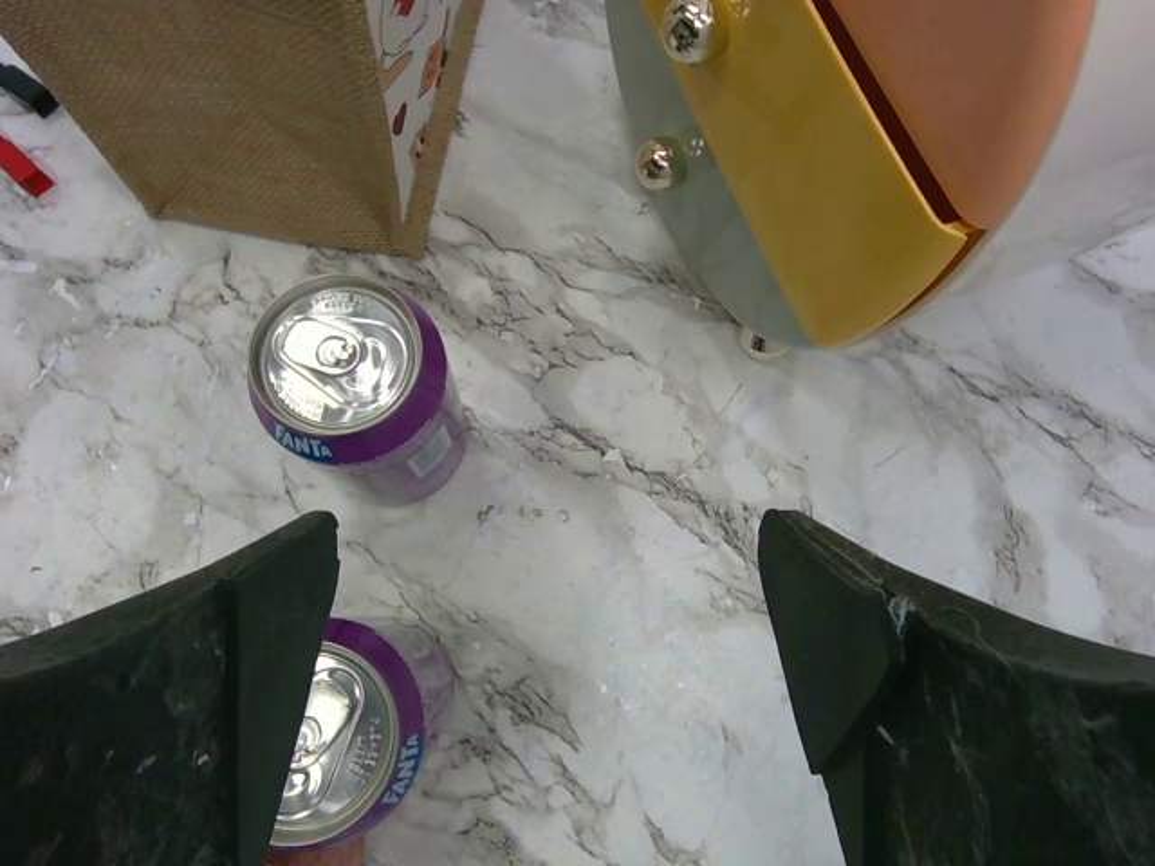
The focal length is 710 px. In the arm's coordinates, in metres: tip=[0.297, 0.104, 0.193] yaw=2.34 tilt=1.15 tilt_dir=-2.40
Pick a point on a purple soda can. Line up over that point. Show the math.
Purple soda can: at (351, 377)
Going straight down, the gripper lands at: (531, 583)
Error right in the picture ≈ -0.059 m
Error up in the picture ≈ 0.056 m
Picture right, in the arm's axes = (cos(yaw), sin(yaw)) = (cos(2.34), sin(2.34)) = (-0.696, 0.718)
Picture up, in the arm's axes = (-sin(yaw), cos(yaw)) = (-0.718, -0.696)
Move = error right × picture right + error up × picture up = -0.059 × (-0.696, 0.718) + 0.056 × (-0.718, -0.696) = (0.001, -0.081) m
Goal = tip + move = (0.297, 0.104) + (0.001, -0.081) = (0.298, 0.023) m
Distance to move = √(0.001² + (-0.081)²) = 0.081 m
Lined up to begin with (within 0.02 m)? 0.081 ≥ 0.02, so no
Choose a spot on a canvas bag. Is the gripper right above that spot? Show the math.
Canvas bag: at (278, 118)
Going straight down, the gripper lands at: (531, 583)
Error right in the picture ≈ -0.100 m
Error up in the picture ≈ 0.167 m
Picture right, in the arm's axes = (cos(yaw), sin(yaw)) = (cos(2.34), sin(2.34)) = (-0.696, 0.718)
Picture up, in the arm's axes = (-sin(yaw), cos(yaw)) = (-0.718, -0.696)
Move = error right × picture right + error up × picture up = -0.100 × (-0.696, 0.718) + 0.167 × (-0.718, -0.696) = (-0.050, -0.188) m
Goal = tip + move = (0.297, 0.104) + (-0.050, -0.188) = (0.247, -0.084) m
Distance to move = √((-0.050)² + (-0.188)²) = 0.195 m
Lined up (within 0.02 m)? 0.195 ≥ 0.02, so no
